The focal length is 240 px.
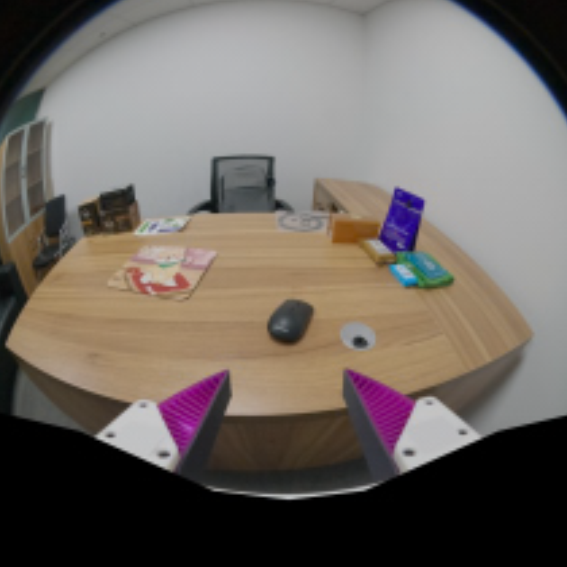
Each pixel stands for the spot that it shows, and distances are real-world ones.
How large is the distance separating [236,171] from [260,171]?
0.15 m

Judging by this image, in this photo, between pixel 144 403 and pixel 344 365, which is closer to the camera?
pixel 144 403

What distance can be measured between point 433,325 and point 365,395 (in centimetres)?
42.0

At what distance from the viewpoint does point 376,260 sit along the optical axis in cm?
60.6

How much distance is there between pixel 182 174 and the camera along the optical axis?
1716mm

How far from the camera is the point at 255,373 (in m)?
0.34

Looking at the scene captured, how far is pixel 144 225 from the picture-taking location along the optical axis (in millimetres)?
772

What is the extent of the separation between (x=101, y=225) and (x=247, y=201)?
0.86 meters

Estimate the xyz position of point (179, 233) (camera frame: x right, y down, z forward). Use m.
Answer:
(-0.344, -0.165, 0.717)

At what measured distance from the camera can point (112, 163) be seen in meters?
1.50

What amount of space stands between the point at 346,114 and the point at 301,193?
0.83 metres

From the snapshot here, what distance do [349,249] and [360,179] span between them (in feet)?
4.83

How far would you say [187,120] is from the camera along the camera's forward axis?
144.4 centimetres

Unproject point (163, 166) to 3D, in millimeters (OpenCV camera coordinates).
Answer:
(-1032, -1002, 1643)

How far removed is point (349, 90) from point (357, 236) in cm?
164.5

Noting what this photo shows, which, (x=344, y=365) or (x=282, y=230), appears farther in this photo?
(x=282, y=230)

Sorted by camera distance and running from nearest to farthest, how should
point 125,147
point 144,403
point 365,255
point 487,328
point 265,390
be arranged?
point 144,403 → point 265,390 → point 487,328 → point 365,255 → point 125,147

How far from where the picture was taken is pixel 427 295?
51.8 centimetres

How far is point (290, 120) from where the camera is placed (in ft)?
5.10

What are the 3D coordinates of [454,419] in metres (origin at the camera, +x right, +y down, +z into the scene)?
(0.076, 0.061, 0.069)

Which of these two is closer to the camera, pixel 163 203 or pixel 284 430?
pixel 284 430

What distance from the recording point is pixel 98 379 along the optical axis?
0.906 feet

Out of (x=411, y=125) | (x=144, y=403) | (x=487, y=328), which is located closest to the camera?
(x=144, y=403)
